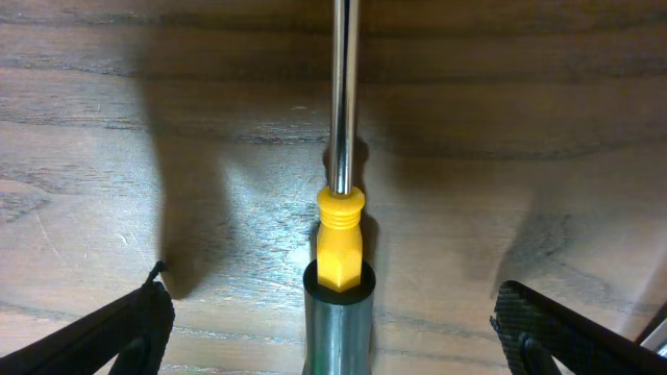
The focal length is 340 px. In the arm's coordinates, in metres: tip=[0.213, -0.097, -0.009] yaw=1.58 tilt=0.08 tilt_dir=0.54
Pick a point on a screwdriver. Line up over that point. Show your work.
Screwdriver: pixel (339, 276)
Going straight down, the gripper lands at: (329, 310)
Offset right in the image ≈ 0.002 m
Offset up in the image ≈ 0.020 m
Image right, in the arm's axes = (cos(yaw), sin(yaw)) = (cos(1.58), sin(1.58)) = (-0.009, 1.000)
Image up, in the arm's axes = (-sin(yaw), cos(yaw)) = (-1.000, -0.009)
Move = offset right × image right + offset up × image up = 0.002 × (-0.009, 1.000) + 0.020 × (-1.000, -0.009) = (-0.020, 0.002) m
Goal = tip + move = (0.213, -0.097) + (-0.020, 0.002) = (0.193, -0.095) m
Distance to move = √((-0.020)² + 0.002²) = 0.02010 m
Lined up already (within 0.02 m)? 0.02010 ≥ 0.02, so no
